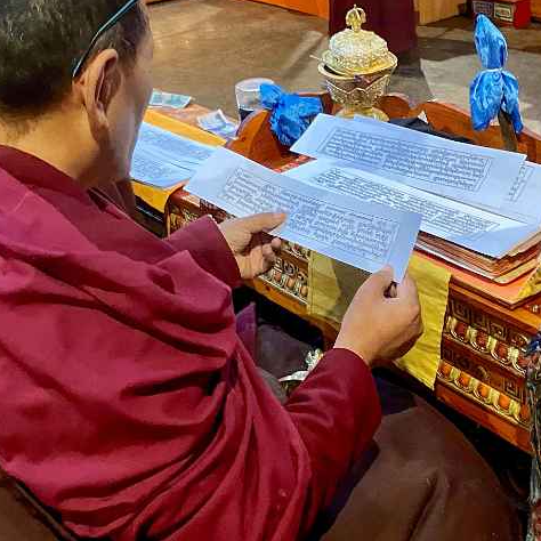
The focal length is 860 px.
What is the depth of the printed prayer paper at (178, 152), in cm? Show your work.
Endpoints: (140, 128), (212, 153)
Real size ≈ 17.0 cm
Size in pixels = sqrt((212 - 140)^2 + (153 - 128)^2) = 76 px
Depth = focal length * real size / size in pixels = 860 * 17.0 / 76 = 192.4 cm
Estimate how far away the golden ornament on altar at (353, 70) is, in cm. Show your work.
Endpoints: (356, 6), (356, 116)
Real size ≈ 22.1 cm
Size in pixels = 116 - 6 = 110 px
Depth = focal length * real size / size in pixels = 860 * 22.1 / 110 = 172.8 cm
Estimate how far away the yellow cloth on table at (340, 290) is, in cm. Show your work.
Endpoints: (307, 308), (446, 308)
Real size ≈ 21.7 cm
Size in pixels = 446 - 307 = 139 px
Depth = focal length * real size / size in pixels = 860 * 21.7 / 139 = 134.3 cm
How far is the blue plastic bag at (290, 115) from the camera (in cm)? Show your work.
Endpoints: (285, 90), (285, 147)
Real size ≈ 11.8 cm
Size in pixels = 147 - 90 = 57 px
Depth = focal length * real size / size in pixels = 860 * 11.8 / 57 = 178.0 cm
